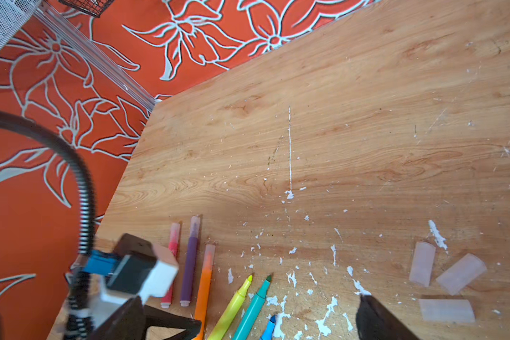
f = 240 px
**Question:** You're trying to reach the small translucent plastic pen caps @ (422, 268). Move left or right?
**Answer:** right

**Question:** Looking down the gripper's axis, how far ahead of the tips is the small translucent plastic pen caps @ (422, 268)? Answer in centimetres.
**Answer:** approx. 10.5 centimetres

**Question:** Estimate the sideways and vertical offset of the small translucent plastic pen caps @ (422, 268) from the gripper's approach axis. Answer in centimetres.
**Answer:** 16.2 centimetres right, 8.9 centimetres down

